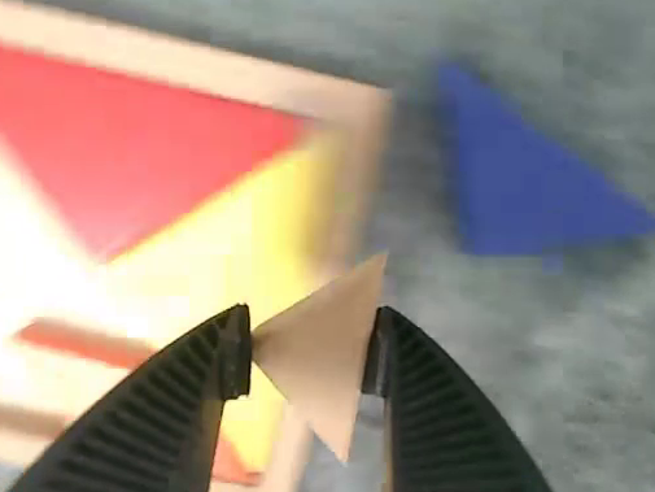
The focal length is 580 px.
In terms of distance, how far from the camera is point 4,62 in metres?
0.134

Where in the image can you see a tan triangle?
(326, 362)

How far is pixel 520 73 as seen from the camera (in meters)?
0.143

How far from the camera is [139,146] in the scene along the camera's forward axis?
0.456 feet

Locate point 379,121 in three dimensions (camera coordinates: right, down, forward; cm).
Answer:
(1.2, -2.9, 13.8)

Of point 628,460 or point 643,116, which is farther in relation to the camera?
point 628,460

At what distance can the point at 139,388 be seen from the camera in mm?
97

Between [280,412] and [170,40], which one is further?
[280,412]

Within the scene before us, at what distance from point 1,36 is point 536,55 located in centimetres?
12.6

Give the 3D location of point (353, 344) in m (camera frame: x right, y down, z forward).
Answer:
(0.005, 0.020, 0.119)

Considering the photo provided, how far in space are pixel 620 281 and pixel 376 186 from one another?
0.068 m

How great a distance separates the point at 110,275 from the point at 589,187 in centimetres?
12.3

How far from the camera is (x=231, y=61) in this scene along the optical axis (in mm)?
134

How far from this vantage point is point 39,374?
16.1cm

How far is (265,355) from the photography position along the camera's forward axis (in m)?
0.123

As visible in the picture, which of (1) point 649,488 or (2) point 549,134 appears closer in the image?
(2) point 549,134

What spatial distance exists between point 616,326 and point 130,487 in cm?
13.1

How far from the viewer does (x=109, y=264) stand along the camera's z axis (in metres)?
0.153
